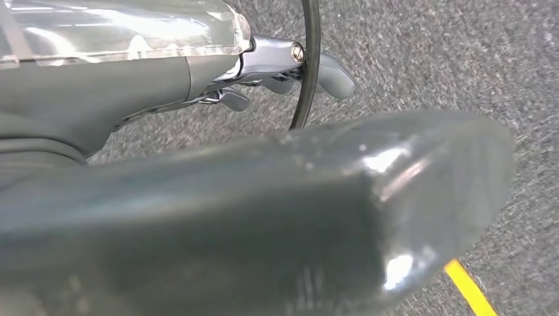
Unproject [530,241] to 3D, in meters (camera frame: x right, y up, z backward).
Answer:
(0.652, -0.210, -0.732)

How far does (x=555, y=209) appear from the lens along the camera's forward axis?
701mm

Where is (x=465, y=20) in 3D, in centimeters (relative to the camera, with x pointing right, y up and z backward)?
(39.3, 29.6, -59.8)

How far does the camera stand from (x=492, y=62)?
2.015ft

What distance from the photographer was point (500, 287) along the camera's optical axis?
0.78 metres

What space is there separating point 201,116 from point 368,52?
42.5cm

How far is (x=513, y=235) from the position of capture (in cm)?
72.8

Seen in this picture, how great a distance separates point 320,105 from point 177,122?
0.36 meters

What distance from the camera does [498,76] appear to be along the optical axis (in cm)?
62.1

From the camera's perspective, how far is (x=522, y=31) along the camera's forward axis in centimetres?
59.3

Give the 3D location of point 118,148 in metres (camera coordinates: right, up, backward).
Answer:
(-0.433, 0.032, -0.766)

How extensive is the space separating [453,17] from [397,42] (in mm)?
120

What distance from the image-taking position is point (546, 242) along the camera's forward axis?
73.0 cm

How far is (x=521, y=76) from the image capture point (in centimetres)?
61.8

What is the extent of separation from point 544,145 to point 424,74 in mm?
333

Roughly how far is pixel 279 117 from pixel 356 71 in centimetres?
20.7

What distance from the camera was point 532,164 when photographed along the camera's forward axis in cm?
67.2

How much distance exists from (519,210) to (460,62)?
16.01 inches
